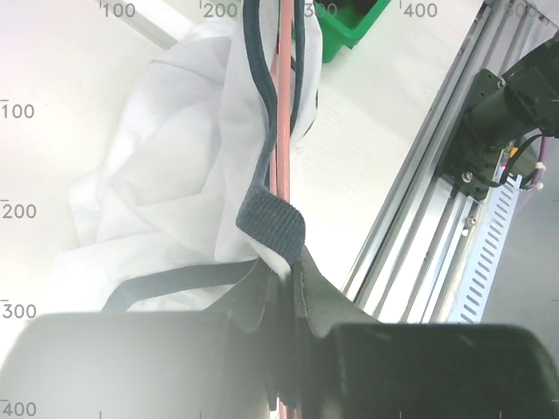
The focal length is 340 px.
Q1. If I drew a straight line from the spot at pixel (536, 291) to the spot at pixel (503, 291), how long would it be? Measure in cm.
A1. 5.3

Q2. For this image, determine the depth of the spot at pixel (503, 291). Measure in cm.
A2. 38.8

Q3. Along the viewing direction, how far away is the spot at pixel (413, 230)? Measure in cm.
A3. 37.8

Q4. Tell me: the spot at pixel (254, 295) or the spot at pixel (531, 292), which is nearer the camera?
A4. spot at pixel (254, 295)

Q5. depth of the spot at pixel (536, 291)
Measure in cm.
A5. 40.4

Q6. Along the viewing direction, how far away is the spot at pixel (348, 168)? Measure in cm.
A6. 37.3

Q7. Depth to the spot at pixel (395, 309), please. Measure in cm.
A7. 34.3

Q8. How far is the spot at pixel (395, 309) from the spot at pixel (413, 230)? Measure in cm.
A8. 9.1

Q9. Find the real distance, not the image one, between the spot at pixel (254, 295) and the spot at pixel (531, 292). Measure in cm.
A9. 44.1

